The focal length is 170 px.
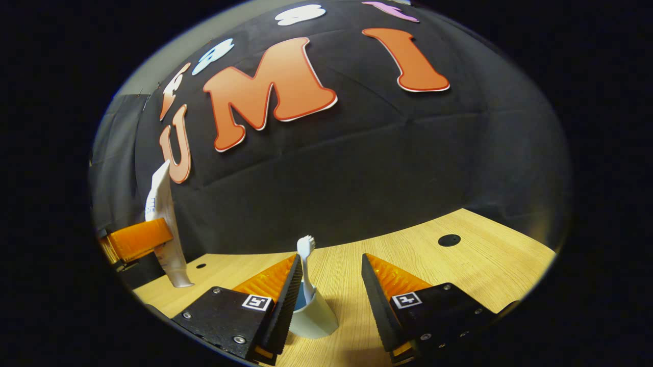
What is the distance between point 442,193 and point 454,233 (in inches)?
5.03

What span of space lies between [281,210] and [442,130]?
0.48 m

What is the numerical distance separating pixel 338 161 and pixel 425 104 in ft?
0.89

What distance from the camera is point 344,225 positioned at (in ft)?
1.37

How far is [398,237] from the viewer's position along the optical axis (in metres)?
0.38

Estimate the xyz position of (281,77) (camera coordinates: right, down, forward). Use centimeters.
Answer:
(-11.2, -30.6, 30.2)

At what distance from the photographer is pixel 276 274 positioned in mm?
103

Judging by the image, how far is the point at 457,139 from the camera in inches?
12.02

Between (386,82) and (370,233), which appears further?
(370,233)

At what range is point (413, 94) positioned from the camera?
11.27 inches

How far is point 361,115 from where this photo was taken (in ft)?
1.06

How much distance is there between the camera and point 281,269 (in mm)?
113

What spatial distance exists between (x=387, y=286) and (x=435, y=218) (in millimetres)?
405

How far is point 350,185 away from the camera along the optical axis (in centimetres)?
38.1

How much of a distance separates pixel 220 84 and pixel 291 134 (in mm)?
319

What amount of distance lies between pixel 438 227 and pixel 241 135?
57.6cm

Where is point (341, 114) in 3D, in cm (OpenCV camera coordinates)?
(2.9, -18.3, 32.7)

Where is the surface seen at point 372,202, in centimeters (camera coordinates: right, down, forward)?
(10.9, 3.9, 38.9)

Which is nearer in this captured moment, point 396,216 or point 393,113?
point 393,113

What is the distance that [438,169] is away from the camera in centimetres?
34.1
